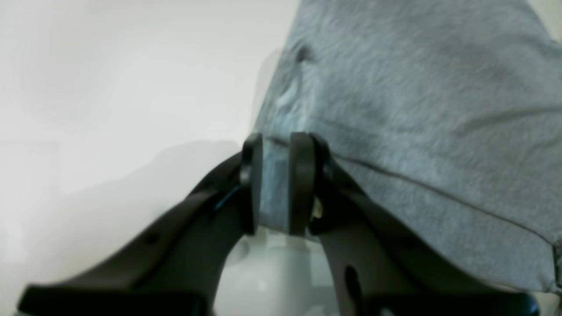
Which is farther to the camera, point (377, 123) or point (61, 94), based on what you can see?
point (377, 123)

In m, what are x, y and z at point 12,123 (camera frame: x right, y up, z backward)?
(-0.138, 0.019, -0.117)

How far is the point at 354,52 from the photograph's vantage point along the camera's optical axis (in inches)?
6.72

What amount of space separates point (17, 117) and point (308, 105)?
0.16 m

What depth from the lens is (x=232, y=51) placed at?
5.80 inches

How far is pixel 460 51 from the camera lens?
202 millimetres

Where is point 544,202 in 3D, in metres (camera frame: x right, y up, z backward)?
(0.255, -0.041, -0.230)

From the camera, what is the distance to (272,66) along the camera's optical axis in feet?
0.51

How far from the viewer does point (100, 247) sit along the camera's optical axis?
13.0 centimetres

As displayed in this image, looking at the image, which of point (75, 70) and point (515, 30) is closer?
point (75, 70)

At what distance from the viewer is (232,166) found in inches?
3.70

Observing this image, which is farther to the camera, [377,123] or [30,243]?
[377,123]

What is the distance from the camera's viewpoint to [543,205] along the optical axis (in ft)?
0.75

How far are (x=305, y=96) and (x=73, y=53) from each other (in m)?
0.13

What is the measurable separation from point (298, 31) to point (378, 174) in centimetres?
11.6

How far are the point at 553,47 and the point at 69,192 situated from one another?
0.42 m

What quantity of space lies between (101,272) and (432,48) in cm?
24.2

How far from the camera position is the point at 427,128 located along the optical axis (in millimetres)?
191

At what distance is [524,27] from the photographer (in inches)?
8.73

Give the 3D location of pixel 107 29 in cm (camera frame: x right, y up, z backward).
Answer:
(-9.7, 7.1, -12.8)

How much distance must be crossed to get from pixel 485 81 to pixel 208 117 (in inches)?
9.39
